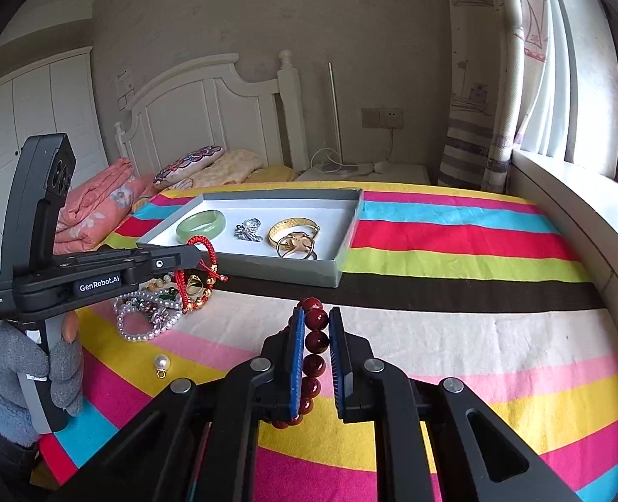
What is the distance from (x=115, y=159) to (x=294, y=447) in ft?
8.040

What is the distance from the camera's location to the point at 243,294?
0.243 m

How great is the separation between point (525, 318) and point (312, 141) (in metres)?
1.117

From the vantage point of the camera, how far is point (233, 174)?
1.035 meters

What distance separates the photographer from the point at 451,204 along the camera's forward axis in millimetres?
348

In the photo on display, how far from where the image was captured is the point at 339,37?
0.791 meters

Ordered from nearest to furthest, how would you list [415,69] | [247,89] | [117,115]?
[415,69] → [247,89] → [117,115]

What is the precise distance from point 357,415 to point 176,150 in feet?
5.501

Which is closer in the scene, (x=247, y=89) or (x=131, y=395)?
(x=131, y=395)

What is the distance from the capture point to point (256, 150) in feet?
3.902

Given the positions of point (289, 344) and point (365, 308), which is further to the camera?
point (365, 308)

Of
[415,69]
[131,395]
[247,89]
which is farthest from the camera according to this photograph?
[247,89]

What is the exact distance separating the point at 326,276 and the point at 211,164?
3.486ft

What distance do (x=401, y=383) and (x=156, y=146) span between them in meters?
1.843

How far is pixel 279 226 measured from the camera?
0.327 metres

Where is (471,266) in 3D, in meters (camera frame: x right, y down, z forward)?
(0.168, 0.016, 0.227)

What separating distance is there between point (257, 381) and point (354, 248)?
22.6cm

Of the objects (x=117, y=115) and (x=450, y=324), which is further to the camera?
(x=117, y=115)

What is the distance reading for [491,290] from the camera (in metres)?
0.196

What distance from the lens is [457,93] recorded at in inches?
22.28

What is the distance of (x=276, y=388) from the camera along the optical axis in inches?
2.76

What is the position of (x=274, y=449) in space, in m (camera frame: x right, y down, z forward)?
(-0.022, 0.119, 0.119)

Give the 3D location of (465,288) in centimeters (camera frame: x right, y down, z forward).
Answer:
(14.6, 3.4, 20.5)
